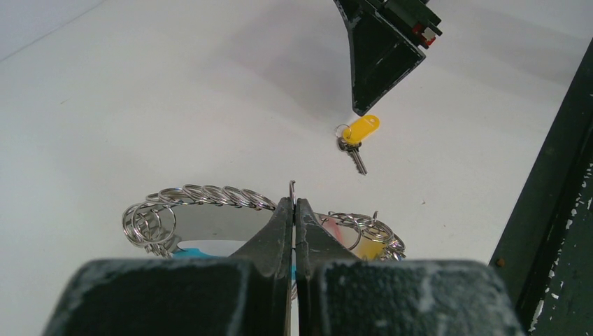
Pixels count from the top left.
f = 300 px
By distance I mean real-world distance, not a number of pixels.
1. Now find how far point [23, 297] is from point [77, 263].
5 centimetres
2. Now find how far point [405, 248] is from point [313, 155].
13 centimetres
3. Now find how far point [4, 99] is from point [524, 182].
65 centimetres
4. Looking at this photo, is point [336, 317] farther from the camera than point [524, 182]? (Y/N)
N
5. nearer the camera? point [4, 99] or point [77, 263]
point [77, 263]
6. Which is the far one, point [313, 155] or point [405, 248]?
point [313, 155]
